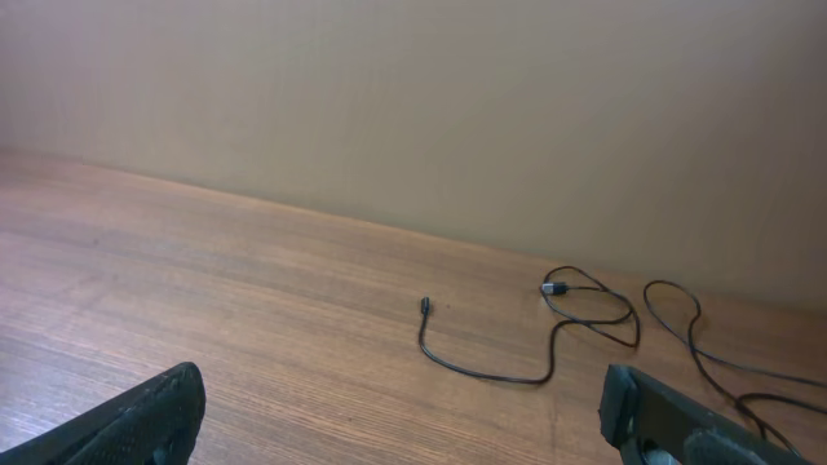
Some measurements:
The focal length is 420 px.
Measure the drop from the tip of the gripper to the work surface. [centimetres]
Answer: 19.6 cm
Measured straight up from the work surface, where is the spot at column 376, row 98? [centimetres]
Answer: 18.7 cm
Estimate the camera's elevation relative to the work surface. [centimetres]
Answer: 26.6 cm
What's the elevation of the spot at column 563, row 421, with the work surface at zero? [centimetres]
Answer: 0.0 cm
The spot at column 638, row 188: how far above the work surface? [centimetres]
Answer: 12.2 cm
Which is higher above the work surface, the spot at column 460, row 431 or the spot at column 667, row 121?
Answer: The spot at column 667, row 121
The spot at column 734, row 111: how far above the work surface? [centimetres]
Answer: 23.8 cm
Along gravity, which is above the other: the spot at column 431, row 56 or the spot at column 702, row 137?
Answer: The spot at column 431, row 56
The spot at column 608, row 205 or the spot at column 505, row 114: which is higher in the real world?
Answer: The spot at column 505, row 114
